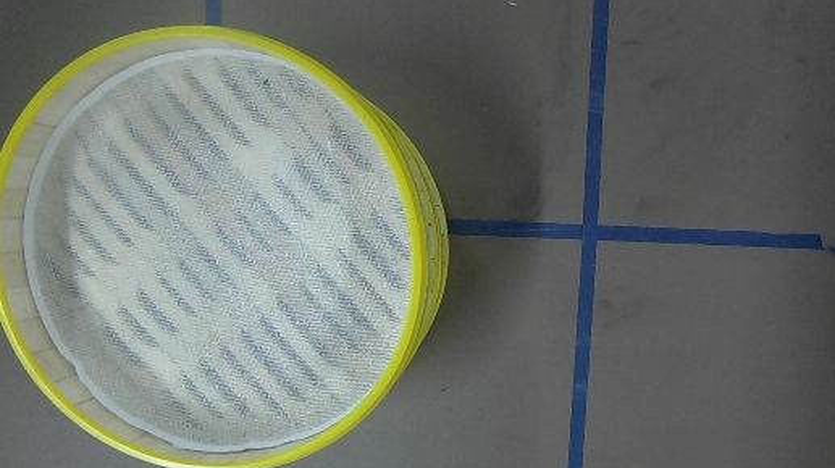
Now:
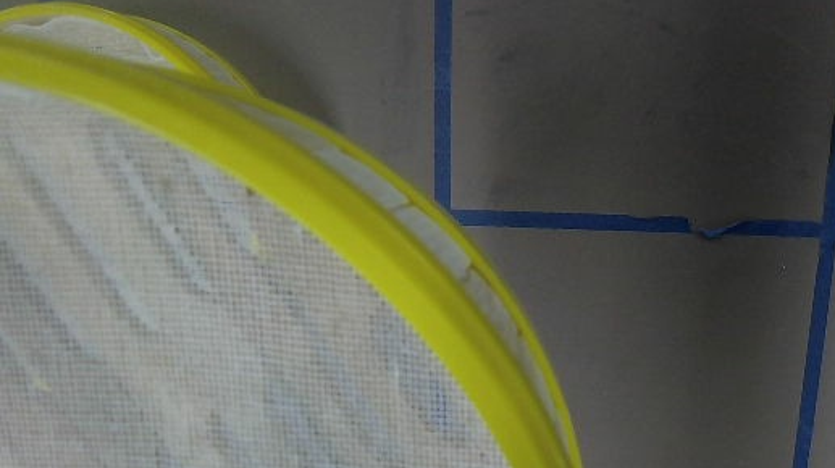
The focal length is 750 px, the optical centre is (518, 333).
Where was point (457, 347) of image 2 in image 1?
moved
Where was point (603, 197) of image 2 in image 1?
[742, 215]
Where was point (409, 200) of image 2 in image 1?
moved
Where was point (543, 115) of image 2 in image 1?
[689, 138]
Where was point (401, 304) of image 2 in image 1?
moved
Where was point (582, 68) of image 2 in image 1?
[726, 96]
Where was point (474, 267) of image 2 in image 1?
moved
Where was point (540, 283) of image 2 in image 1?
[680, 296]
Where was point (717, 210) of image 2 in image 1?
out of view
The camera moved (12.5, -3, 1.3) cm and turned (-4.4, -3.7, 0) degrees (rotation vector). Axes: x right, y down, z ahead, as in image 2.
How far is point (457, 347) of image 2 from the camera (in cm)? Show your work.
Same point in image 1: it moved, so can't triangulate
Estimated depth ~ 10.5 cm
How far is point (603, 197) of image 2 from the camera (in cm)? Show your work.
Same point in image 1: (742, 215)
Lens distortion: small
With the camera's turn undone = (742, 215) rotated by (4.4, 3.7, 0) degrees = (800, 152)
Parallax in x = 800 - 603 = 197 px
Pixels from centre = 800 - 518 = 282 px
Depth = (focal length * move right - pixels from centre * move ahead) / parallax = (750 * 12.5 - 282 * 1.3) / 197 = (9375 - 366.6) / 197 = 9008.4 / 197 = 45.7 cm
